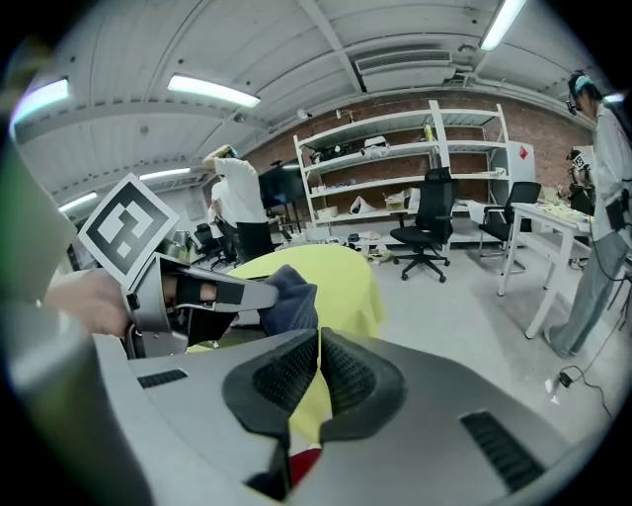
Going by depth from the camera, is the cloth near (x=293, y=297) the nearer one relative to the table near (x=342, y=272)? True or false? true
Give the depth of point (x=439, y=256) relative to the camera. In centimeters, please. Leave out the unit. 145.8
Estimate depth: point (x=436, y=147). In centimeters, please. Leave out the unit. 147.6
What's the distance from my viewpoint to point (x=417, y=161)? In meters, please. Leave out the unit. 2.034
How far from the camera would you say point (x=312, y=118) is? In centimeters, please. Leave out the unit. 238.3
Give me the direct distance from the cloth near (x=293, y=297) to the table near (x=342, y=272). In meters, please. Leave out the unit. 0.274
